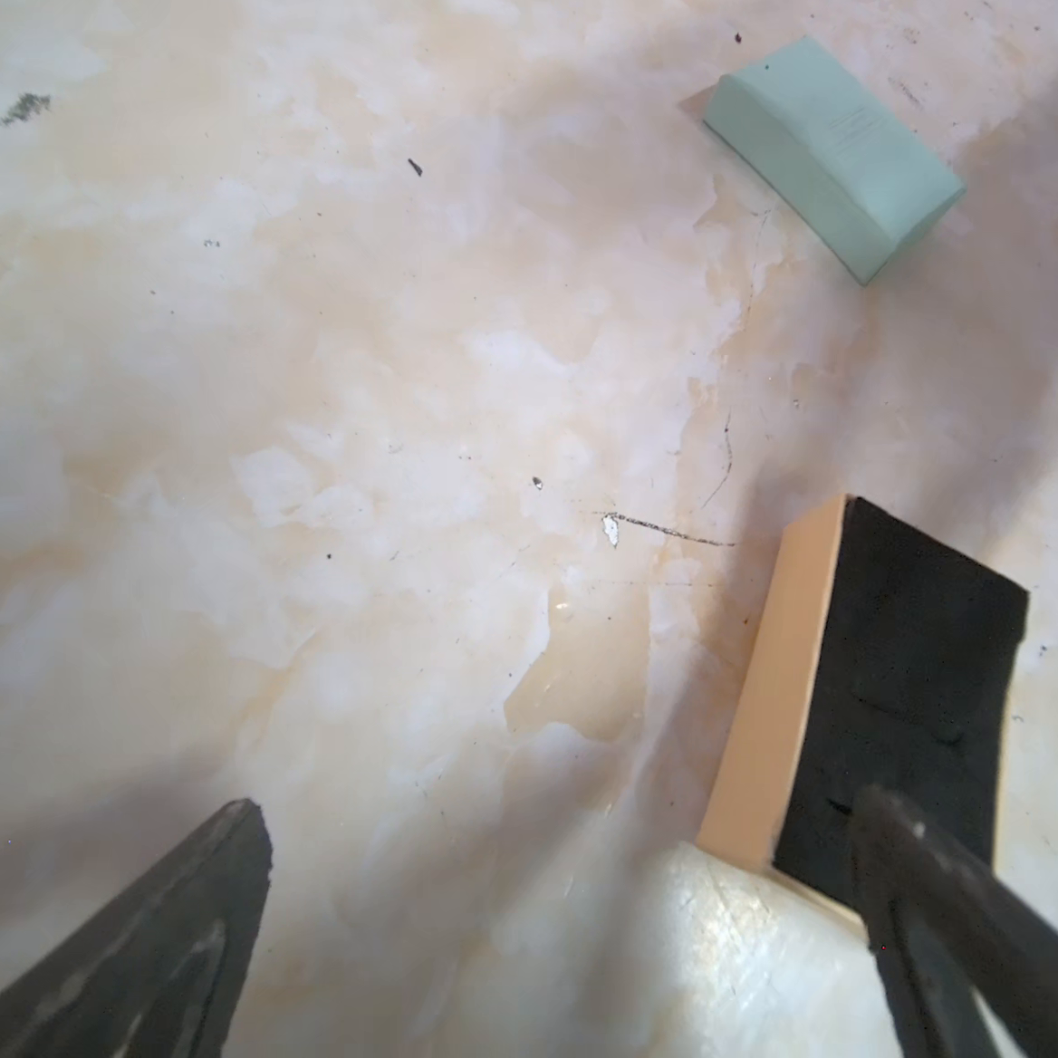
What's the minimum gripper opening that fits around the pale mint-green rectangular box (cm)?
4.9 cm
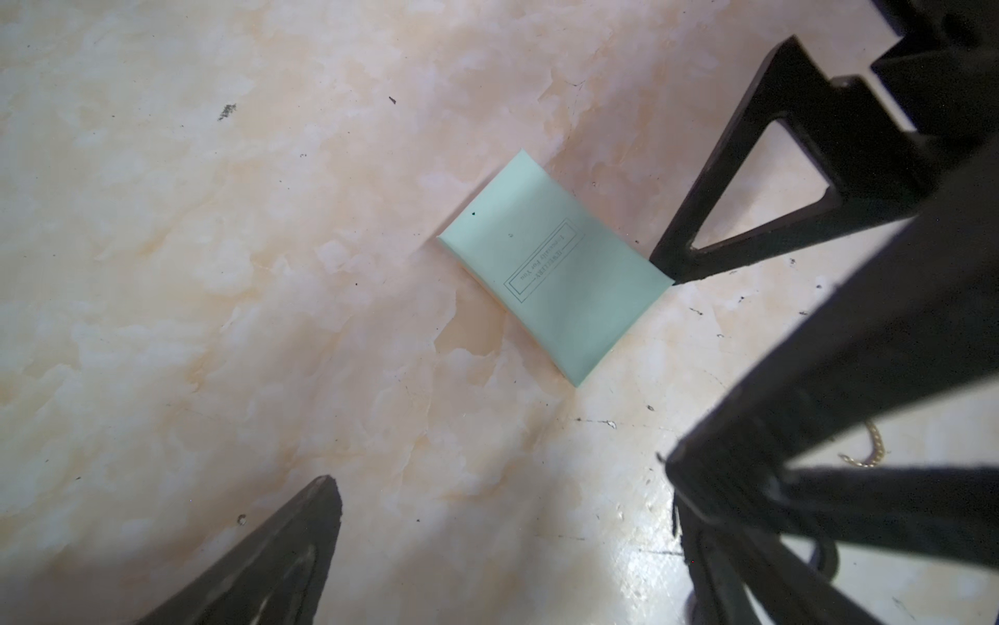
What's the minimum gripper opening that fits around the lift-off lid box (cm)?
4.7 cm
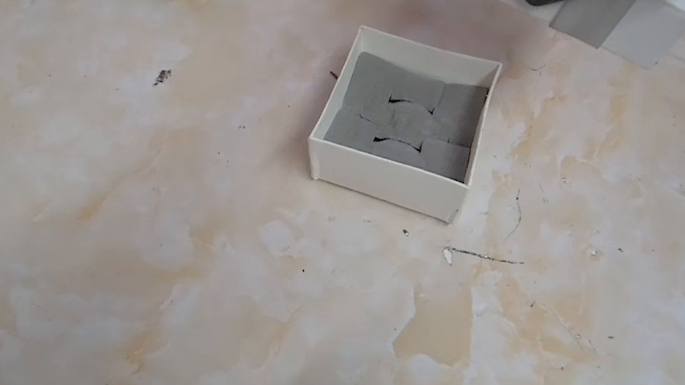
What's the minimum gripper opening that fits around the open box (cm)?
7.6 cm
